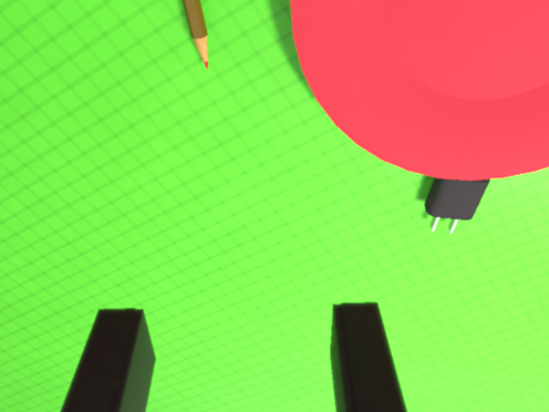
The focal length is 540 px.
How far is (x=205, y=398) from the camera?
519 millimetres

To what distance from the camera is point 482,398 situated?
514 millimetres

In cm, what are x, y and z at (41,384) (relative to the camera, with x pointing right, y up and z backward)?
(-21.5, -16.5, -50.8)

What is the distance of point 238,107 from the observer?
0.318 metres

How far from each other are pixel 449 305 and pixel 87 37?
324mm

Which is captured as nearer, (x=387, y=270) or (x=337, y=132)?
(x=337, y=132)

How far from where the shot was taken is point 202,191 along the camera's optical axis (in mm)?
358

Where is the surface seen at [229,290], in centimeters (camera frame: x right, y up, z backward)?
(-3.5, -6.5, -42.1)

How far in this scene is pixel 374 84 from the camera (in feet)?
0.963

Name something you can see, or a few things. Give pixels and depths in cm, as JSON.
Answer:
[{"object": "plug", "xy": [454, 199], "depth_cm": 34.0}, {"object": "plate", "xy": [467, 39], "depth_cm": 28.3}]

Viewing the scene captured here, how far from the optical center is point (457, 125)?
311 mm

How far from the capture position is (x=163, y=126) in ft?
1.072

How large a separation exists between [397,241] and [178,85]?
0.616ft

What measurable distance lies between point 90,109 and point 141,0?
2.99 inches

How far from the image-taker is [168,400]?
52.2 centimetres

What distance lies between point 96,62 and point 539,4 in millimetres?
237
